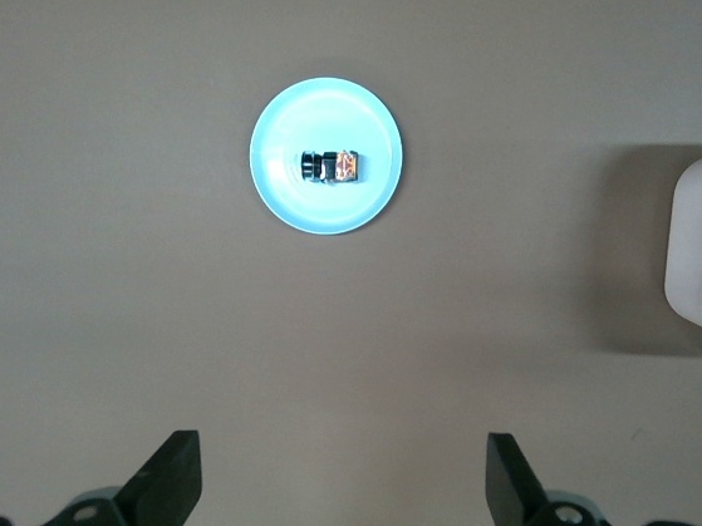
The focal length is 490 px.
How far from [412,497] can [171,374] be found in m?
0.36

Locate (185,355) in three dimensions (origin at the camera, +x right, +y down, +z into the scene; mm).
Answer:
(-220, 124, 656)

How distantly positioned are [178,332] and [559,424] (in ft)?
1.69

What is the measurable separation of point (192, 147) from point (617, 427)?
2.133ft

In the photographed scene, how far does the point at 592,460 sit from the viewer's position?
0.61 m

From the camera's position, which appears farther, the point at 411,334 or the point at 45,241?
the point at 45,241

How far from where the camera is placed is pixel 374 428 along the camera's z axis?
63.8 cm

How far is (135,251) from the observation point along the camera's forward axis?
648 millimetres

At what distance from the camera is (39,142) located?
25.47 inches

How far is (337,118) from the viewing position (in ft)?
1.95

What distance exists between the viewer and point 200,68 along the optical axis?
614 millimetres

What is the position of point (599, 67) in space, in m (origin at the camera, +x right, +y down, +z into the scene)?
(0.293, -0.231, 0.562)

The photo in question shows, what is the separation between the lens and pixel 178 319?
2.139ft

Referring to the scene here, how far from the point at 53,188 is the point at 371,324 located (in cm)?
45.0

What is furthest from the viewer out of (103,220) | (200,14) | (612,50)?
(103,220)

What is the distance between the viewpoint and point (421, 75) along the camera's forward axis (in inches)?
23.06

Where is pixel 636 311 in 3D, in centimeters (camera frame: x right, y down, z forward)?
(35.6, 6.1, 58.6)

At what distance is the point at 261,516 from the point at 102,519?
64.3 centimetres

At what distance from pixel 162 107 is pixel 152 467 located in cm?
58.6

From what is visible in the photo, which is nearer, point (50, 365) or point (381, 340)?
point (381, 340)

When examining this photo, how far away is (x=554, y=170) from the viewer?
0.58m

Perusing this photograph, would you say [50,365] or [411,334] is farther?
[50,365]

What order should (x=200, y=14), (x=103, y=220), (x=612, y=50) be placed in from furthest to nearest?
(x=103, y=220) → (x=200, y=14) → (x=612, y=50)
